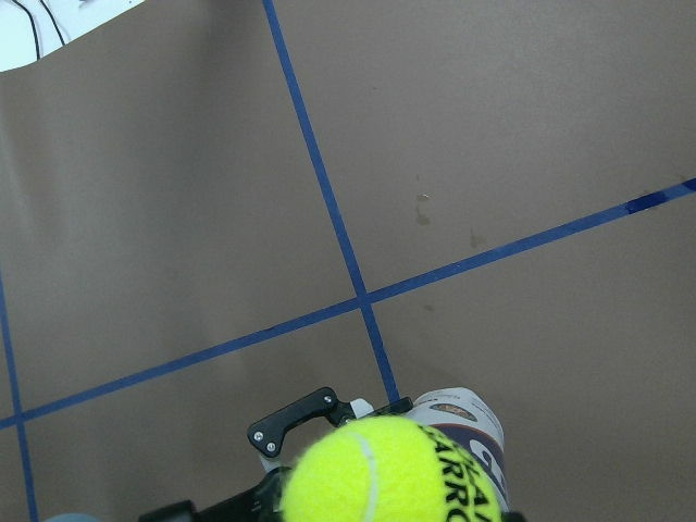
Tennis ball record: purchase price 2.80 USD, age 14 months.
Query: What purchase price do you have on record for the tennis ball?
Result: 2.80 USD
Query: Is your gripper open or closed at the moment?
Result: Can't tell; its fingertips are hidden
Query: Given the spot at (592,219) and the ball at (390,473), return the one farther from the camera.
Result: the spot at (592,219)
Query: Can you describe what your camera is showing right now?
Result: A bright yellow-green tennis ball with black lettering sits close to the camera, with black gripper parts and a labelled, rounded object partly hidden behind it, over a grey-brown surface marked with crossing blue lines.
